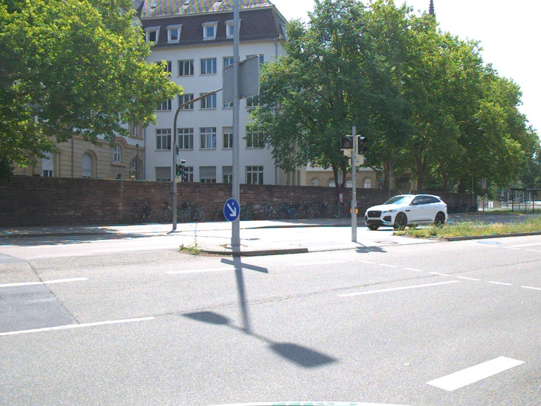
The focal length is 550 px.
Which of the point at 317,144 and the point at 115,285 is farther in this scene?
the point at 317,144

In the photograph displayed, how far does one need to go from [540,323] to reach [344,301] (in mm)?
2615

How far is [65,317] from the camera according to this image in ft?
21.9

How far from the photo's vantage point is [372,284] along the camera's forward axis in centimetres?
954

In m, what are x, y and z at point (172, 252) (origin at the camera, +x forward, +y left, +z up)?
(13.86, 2.47, -1.19)

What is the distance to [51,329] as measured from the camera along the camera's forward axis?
243 inches

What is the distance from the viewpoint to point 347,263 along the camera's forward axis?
12.3 metres

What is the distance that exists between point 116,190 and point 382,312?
24.4m

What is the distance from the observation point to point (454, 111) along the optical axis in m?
48.4

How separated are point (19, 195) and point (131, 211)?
5859 mm

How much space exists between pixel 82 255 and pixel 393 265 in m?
7.12

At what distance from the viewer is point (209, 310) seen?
7.34 m

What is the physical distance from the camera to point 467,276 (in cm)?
1085

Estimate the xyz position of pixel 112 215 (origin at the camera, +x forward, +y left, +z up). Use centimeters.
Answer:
(2946, 844, -61)

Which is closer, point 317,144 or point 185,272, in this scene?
point 185,272

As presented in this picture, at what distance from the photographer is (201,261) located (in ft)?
39.8

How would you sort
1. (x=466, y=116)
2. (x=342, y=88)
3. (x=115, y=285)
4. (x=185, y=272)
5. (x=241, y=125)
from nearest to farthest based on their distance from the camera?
(x=115, y=285), (x=185, y=272), (x=342, y=88), (x=466, y=116), (x=241, y=125)

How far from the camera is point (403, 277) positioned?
1033 centimetres

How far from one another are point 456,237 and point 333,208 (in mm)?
24208

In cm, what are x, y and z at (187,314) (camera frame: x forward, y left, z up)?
(706, 106, -136)

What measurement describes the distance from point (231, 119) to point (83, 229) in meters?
26.3

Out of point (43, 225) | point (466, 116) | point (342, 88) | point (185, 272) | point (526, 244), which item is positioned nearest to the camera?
point (185, 272)

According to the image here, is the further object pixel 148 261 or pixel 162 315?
pixel 148 261
